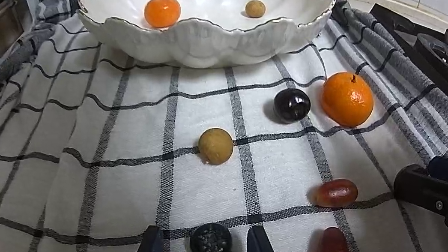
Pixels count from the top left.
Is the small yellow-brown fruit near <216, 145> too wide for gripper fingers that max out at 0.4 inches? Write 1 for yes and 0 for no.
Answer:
1
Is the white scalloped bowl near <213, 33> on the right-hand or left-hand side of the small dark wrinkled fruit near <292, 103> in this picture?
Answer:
Left.
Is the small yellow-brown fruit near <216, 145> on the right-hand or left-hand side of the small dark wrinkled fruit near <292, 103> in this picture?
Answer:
Left.
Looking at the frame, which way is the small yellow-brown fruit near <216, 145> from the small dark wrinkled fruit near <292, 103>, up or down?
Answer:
Down.
